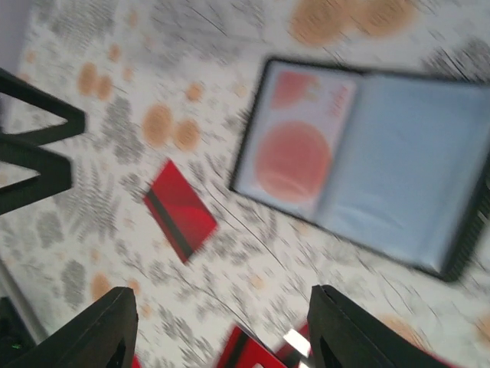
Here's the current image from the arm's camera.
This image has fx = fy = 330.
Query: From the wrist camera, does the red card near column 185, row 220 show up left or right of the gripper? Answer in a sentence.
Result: To center on the red card near column 185, row 220, the arm must translate left.
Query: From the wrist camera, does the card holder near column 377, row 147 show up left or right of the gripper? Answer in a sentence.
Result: To center on the card holder near column 377, row 147, the arm must translate right.
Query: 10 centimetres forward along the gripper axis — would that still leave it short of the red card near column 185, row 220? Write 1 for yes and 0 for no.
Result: 1
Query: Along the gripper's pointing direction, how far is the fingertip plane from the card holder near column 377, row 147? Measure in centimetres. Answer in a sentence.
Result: Along where the gripper points, the separation between its tips and the card holder near column 377, row 147 is 11.7 centimetres.
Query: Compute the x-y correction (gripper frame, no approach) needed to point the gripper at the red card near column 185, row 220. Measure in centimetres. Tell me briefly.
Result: Go 3.7 centimetres to the left and 8.0 centimetres down.
